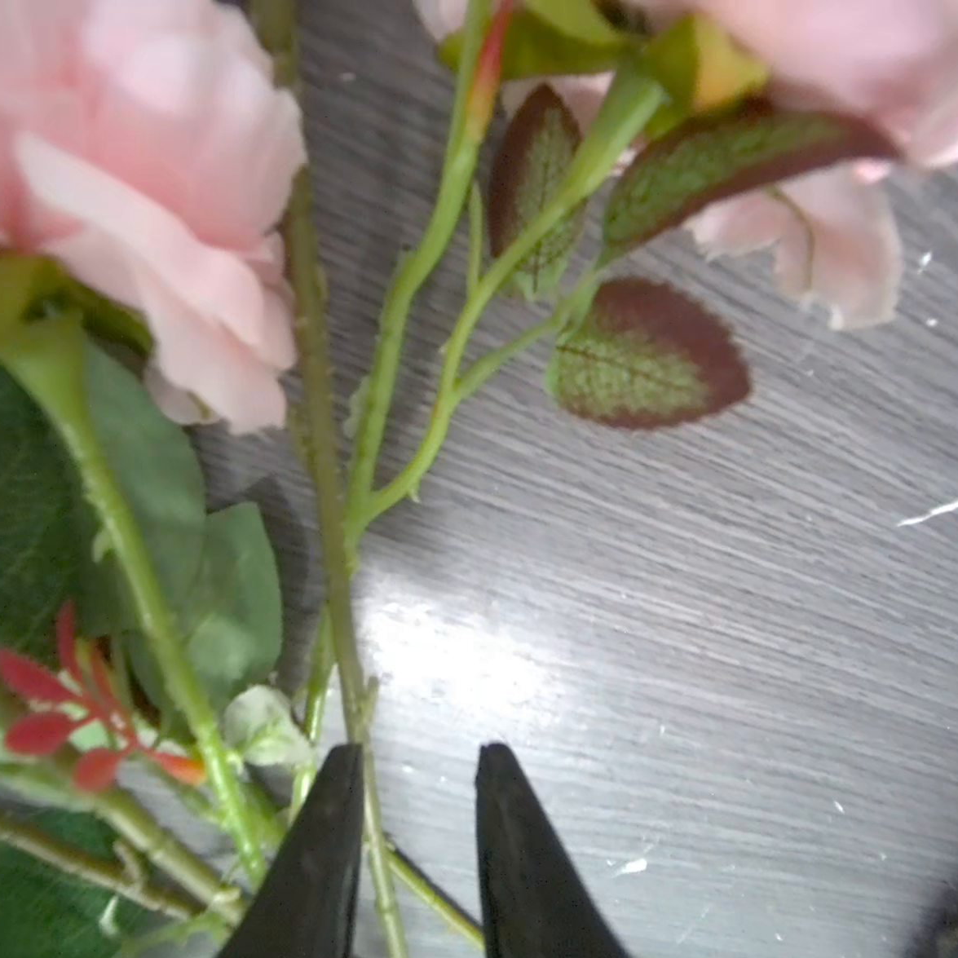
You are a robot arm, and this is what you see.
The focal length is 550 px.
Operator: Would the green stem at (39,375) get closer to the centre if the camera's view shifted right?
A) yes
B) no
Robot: B
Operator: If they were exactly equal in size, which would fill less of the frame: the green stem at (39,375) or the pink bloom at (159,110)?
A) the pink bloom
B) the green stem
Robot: B
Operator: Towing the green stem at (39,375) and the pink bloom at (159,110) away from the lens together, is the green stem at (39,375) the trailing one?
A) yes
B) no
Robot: B
